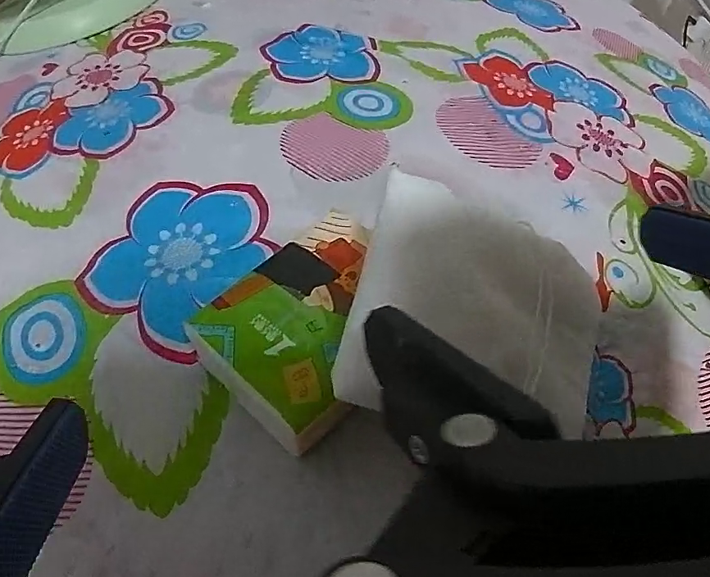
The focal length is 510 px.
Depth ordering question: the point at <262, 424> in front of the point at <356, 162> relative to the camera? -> yes
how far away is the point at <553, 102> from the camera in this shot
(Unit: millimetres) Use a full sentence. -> The z-distance from the camera to the point at <553, 102> is 288 mm.
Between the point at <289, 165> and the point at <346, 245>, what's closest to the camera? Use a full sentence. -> Looking at the point at <289, 165> and the point at <346, 245>, what sits nearer the lens is the point at <346, 245>.
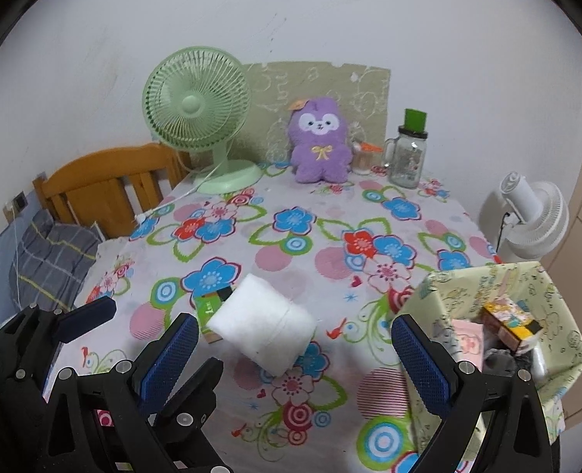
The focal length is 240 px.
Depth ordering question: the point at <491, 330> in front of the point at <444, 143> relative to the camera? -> yes
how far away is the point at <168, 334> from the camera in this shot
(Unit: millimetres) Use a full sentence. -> The z-distance from the camera to the point at <168, 334> is 87 mm.
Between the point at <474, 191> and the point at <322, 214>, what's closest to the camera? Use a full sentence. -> Looking at the point at <474, 191> and the point at <322, 214>, what sits nearer the lens is the point at <322, 214>.
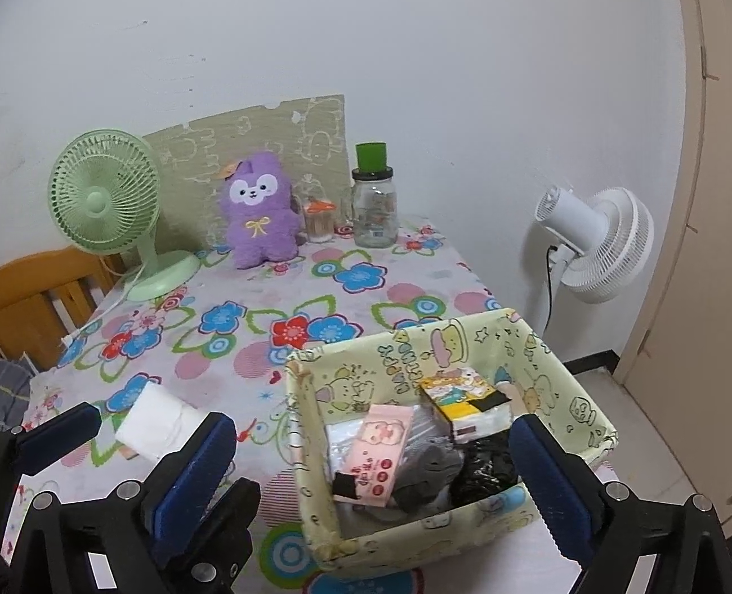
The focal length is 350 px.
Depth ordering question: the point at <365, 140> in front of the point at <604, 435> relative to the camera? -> no
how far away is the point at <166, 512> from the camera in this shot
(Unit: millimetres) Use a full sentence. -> The z-distance from the camera to the point at <166, 512> is 61 mm.
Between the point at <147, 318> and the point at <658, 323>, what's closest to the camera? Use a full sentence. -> Looking at the point at <147, 318> and the point at <658, 323>, what sits nearer the lens is the point at <147, 318>.
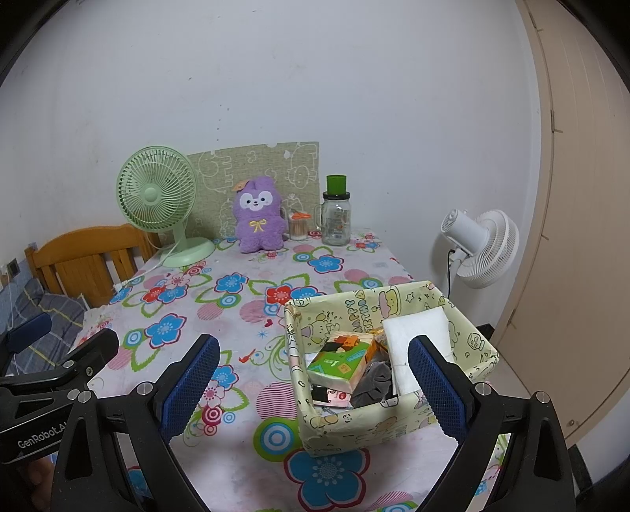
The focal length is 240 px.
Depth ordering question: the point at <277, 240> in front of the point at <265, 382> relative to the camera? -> no
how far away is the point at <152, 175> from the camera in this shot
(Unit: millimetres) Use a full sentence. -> The z-distance from the camera to the point at <152, 175> is 436 mm.
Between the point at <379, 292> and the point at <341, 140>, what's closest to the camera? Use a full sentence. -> Looking at the point at <379, 292> and the point at <341, 140>, what sits nearer the lens is the point at <379, 292>.
